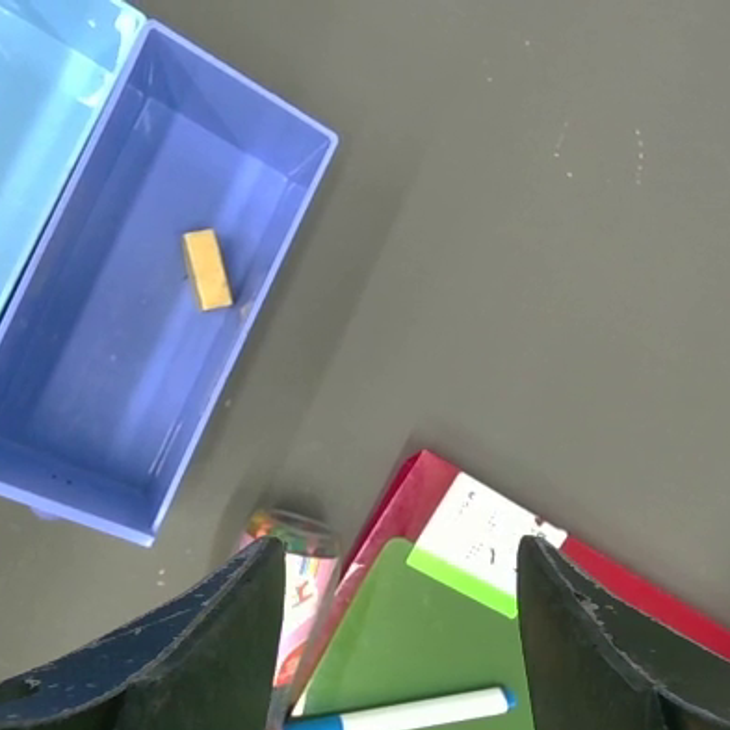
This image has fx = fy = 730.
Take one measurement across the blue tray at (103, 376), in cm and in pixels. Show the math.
Actual span ≈ 16.8 cm
Edge pixels: (39, 511), (241, 76)
Apparent span = √((241 − 39)² + (511 − 76)²) = 480 px
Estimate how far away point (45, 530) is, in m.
0.32
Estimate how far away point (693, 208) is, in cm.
41.0
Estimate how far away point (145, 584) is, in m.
0.33
